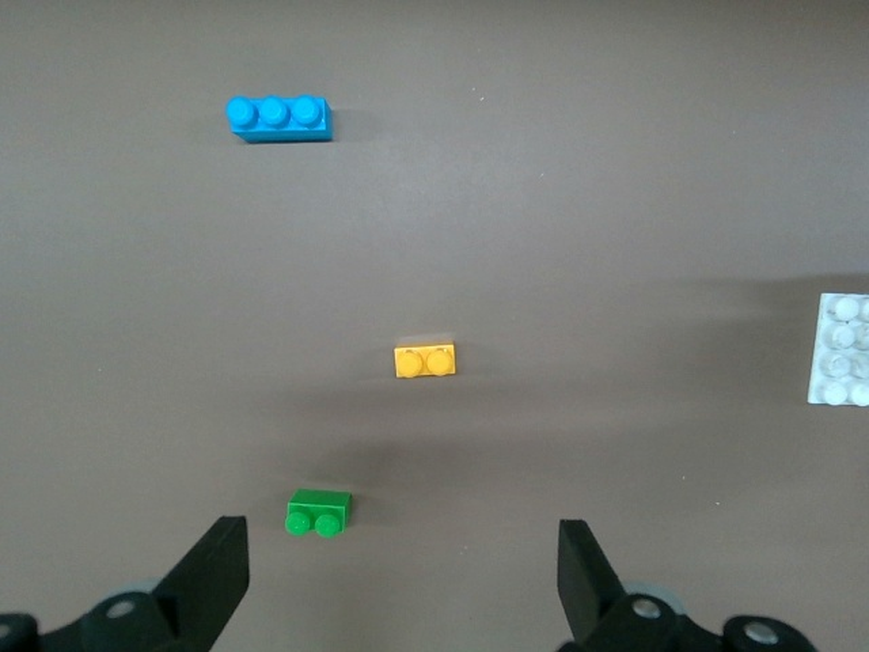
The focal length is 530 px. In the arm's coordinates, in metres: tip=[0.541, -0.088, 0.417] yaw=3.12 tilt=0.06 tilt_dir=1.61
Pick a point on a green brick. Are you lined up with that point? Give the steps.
Green brick: at (318, 510)
Where the gripper would land: (428, 330)
Gap right in the image ≈ -0.121 m
Gap up in the image ≈ -0.185 m
Image right, in the arm's axes = (cos(yaw), sin(yaw)) = (cos(3.12), sin(3.12)) = (-1.000, 0.022)
Image up, in the arm's axes = (-sin(yaw), cos(yaw)) = (-0.022, -1.000)
Move = gap right * image right + gap up * image up = -0.121 * (-1.000, 0.022) + (-0.185) * (-0.022, -1.000) = (0.125, 0.182) m
Target = tip + move = (0.541, -0.088) + (0.125, 0.182) = (0.666, 0.094) m
Distance to move = sqrt(0.125^2 + 0.182^2) = 0.221 m
Lined up (within 0.02 m)? 0.221 >= 0.02, so no
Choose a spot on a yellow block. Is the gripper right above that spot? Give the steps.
Yellow block: at (432, 359)
Where the gripper would land: (428, 330)
Gap right in the image ≈ 0.004 m
Gap up in the image ≈ -0.023 m
Image right, in the arm's axes = (cos(yaw), sin(yaw)) = (cos(3.12), sin(3.12)) = (-1.000, 0.022)
Image up, in the arm's axes = (-sin(yaw), cos(yaw)) = (-0.022, -1.000)
Move = gap right * image right + gap up * image up = 0.004 * (-1.000, 0.022) + (-0.023) * (-0.022, -1.000) = (-0.003, 0.023) m
Target = tip + move = (0.541, -0.088) + (-0.003, 0.023) = (0.538, -0.065) m
Distance to move = sqrt((-0.003)^2 + 0.023^2) = 0.023 m
Lined up (within 0.02 m)? 0.023 >= 0.02, so no
